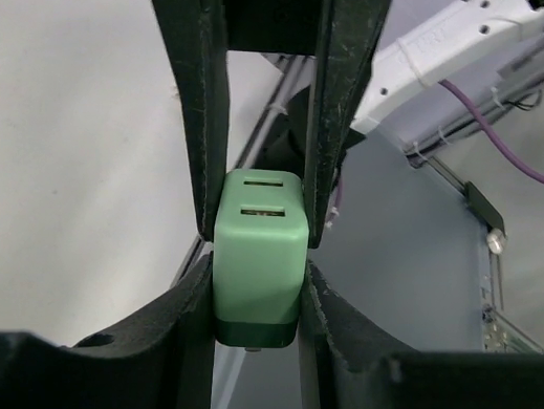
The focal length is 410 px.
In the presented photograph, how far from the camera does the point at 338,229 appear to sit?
0.591m

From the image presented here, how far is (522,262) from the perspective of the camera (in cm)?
89.9

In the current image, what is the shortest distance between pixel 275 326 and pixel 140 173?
0.355 metres

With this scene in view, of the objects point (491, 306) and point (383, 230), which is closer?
point (383, 230)

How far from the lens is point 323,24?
103 millimetres

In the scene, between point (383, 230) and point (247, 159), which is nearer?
point (247, 159)

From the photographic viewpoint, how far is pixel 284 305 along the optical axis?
123mm

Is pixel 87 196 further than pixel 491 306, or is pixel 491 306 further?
pixel 491 306

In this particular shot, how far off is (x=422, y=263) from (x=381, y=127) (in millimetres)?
270

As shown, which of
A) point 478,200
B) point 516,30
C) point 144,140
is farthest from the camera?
point 478,200

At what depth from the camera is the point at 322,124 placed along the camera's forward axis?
0.110 metres

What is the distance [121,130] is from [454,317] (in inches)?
22.73

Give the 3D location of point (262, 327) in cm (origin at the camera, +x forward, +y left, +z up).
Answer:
(12.7, 0.3, -3.8)

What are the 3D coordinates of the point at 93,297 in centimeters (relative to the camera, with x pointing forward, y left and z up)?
(36.1, 15.8, -8.2)

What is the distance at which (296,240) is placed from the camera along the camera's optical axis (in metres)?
0.113

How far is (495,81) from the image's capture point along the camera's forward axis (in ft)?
2.162

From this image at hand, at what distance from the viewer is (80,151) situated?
16.34 inches

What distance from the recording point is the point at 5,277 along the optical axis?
0.329 metres

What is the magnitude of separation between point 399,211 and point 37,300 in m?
0.559

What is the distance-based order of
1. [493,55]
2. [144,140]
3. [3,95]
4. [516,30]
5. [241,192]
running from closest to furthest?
[241,192], [516,30], [3,95], [144,140], [493,55]

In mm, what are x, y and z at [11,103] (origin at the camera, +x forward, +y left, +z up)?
(396, 250, 97)

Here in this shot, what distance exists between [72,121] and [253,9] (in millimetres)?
362

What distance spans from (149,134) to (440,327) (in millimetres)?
514
